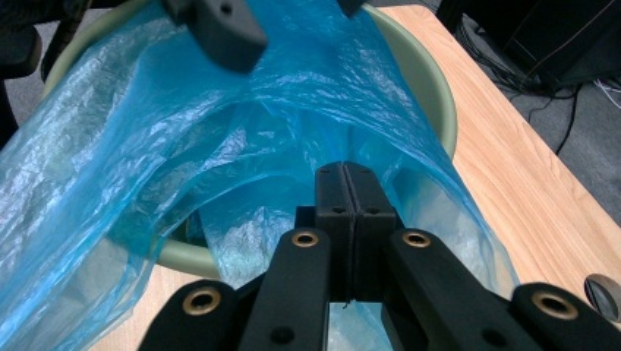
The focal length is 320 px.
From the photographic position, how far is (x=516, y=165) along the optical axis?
0.42m

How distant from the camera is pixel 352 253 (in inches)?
3.20

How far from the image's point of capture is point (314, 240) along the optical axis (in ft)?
0.24

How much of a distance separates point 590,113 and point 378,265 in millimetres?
1881

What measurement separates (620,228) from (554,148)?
3.683ft

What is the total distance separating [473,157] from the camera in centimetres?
42.3

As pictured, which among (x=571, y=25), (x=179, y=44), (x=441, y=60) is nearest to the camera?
(x=179, y=44)

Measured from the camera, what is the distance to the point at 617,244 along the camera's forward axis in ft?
1.22

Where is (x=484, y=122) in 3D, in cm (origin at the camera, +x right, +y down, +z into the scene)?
(25.3, -7.7, 46.1)

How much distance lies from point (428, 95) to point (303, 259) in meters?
0.16

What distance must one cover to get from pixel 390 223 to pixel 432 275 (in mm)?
19

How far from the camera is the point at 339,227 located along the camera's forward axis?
0.08m

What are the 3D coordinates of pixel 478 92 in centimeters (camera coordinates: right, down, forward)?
(26.3, -12.9, 49.6)

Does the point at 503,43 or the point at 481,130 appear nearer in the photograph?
the point at 481,130

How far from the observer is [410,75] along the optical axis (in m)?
0.21

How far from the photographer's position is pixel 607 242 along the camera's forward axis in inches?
14.72

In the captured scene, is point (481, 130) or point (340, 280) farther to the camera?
point (481, 130)

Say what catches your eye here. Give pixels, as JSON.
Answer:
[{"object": "bag", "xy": [147, 146]}]
